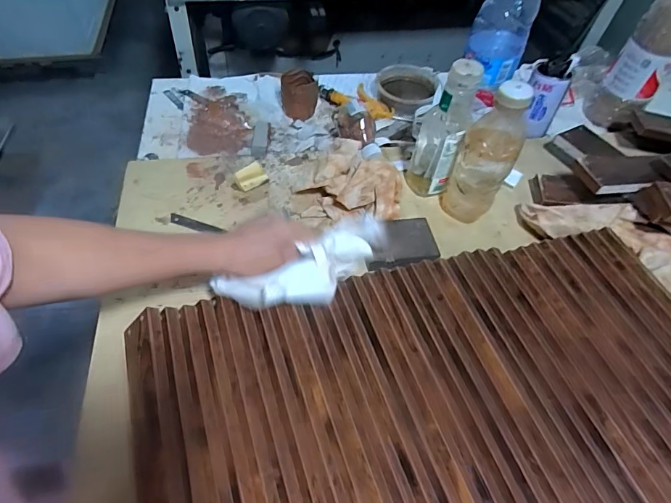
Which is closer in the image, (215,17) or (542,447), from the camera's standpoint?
(542,447)

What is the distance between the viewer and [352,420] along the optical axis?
1.394 feet

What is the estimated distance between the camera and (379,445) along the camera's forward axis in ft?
1.359

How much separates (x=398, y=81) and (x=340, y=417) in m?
0.715

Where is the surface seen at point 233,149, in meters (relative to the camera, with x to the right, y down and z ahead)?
(-0.182, -0.181, 0.731)

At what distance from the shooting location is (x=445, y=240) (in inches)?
25.22

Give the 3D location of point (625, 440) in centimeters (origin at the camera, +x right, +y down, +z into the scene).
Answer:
(28.2, 18.5, 44.4)

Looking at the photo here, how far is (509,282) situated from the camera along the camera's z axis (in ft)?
1.779

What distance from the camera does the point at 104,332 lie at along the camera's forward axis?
1.654 ft

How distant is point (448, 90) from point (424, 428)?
1.353ft

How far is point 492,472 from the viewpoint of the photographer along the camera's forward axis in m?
0.412

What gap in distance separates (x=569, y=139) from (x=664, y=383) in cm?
42.4

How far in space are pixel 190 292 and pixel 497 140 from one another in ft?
1.471

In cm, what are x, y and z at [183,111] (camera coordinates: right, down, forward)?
(-29.5, -27.2, 78.5)

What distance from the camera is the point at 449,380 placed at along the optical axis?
46.1 cm

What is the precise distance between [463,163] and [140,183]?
49.8 cm

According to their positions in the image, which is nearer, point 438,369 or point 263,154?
point 438,369

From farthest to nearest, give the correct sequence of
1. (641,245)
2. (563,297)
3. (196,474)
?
(641,245) > (563,297) > (196,474)

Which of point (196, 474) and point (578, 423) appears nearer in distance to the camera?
point (196, 474)

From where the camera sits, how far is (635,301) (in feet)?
1.784

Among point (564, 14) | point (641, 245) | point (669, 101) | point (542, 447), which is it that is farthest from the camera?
point (564, 14)

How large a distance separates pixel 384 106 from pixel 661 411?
61.5 centimetres

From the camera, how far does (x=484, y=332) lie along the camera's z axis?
0.501m
